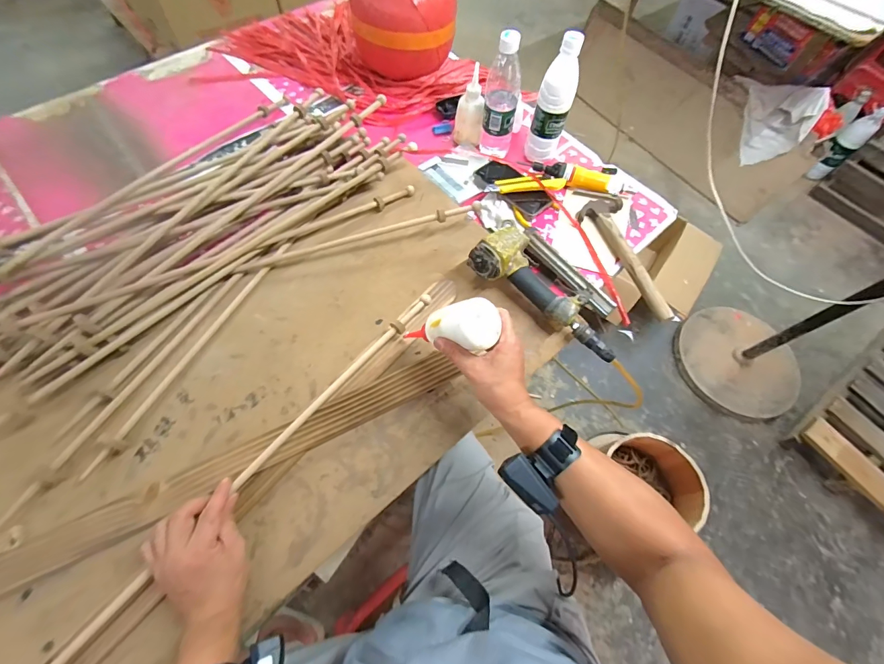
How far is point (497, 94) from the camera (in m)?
0.695
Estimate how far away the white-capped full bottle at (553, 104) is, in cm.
71.3
